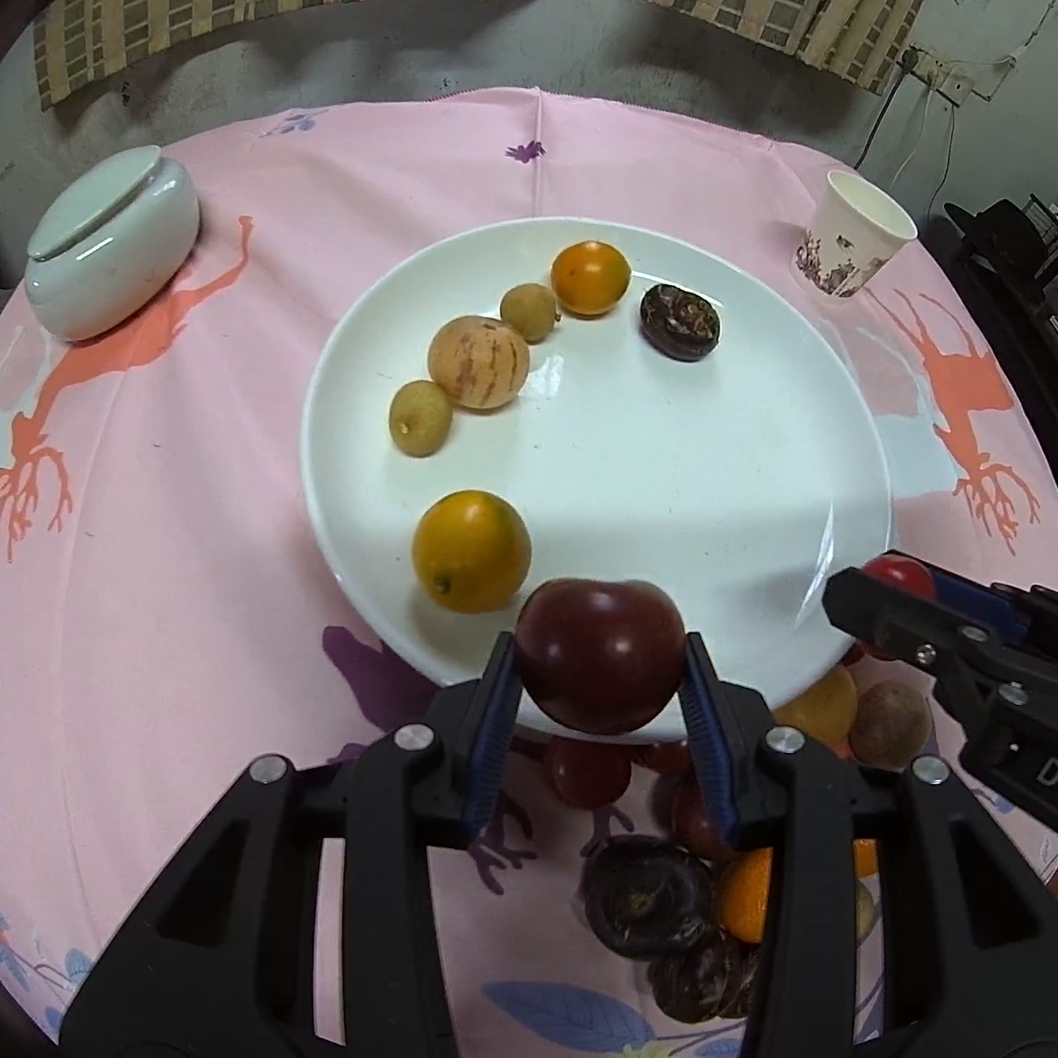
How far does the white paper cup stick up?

Its top is 7.4 centimetres up.

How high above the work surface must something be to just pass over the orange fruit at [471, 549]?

It reaches 4.2 centimetres.

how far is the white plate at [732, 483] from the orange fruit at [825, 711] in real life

~10.9 centimetres

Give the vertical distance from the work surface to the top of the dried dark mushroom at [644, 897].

Its top is 3.3 centimetres up.

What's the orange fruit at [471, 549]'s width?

Approximately 3.7 centimetres.

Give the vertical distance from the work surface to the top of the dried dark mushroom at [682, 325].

Its top is 2.0 centimetres up.

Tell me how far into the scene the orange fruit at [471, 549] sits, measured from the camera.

14.3 centimetres or so.

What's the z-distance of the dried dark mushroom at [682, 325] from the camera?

Roughly 23.0 centimetres.

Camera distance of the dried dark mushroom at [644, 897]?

Estimated at 13.0 centimetres.

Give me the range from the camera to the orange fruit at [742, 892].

13.1 centimetres, roughly.

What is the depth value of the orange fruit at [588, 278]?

About 22.2 centimetres.

